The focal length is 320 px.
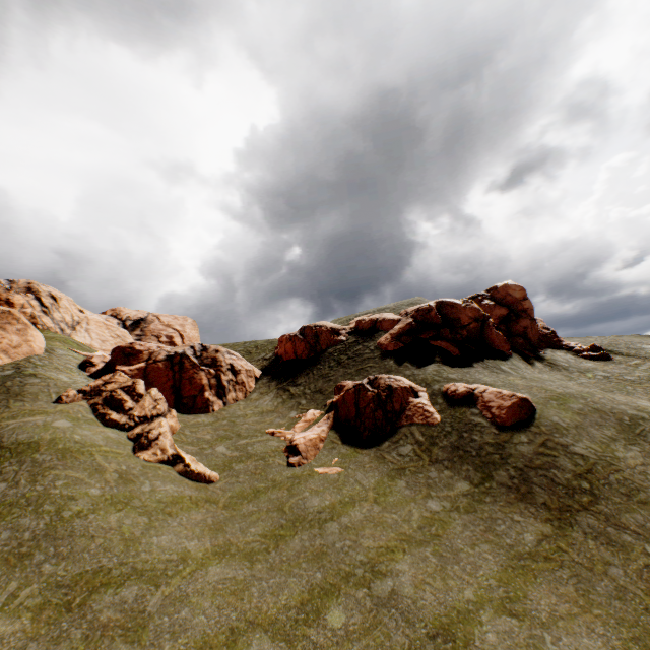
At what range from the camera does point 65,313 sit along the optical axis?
47.1m

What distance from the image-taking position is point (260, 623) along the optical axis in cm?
981

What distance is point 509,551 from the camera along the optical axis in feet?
39.7

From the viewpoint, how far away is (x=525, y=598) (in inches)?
408

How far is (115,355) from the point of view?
2756 cm

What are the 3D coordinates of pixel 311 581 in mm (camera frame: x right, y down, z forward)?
(-474, 8871, 11242)

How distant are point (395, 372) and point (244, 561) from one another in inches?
649

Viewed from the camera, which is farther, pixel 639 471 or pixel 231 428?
pixel 231 428

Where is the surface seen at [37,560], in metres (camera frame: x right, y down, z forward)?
(-9.30, 7.59, 10.49)

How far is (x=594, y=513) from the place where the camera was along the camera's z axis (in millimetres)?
13031

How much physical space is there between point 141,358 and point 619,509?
31329 mm

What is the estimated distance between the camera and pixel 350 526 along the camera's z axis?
13641 mm

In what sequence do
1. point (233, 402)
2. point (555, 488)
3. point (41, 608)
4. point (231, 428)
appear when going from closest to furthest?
1. point (41, 608)
2. point (555, 488)
3. point (231, 428)
4. point (233, 402)

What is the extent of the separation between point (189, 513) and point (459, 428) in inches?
573

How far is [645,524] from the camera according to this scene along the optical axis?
12367 millimetres

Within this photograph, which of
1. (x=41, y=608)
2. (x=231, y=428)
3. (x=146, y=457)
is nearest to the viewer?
(x=41, y=608)

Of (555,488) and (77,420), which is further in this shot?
(77,420)

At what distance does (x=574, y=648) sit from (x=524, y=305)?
3246cm

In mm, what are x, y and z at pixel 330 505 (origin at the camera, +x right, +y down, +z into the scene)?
(258, 8316, 14992)

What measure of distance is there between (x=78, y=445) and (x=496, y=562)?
18.4 m

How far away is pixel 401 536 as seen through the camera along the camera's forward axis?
13047 millimetres

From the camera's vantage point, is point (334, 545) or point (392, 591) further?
point (334, 545)

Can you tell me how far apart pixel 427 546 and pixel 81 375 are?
87.5ft
